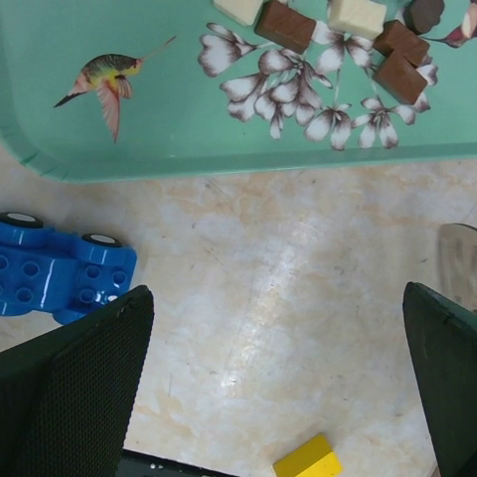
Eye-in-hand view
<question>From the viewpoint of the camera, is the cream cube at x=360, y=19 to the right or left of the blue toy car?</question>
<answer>right</answer>
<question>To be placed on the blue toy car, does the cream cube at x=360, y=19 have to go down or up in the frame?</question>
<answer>down</answer>
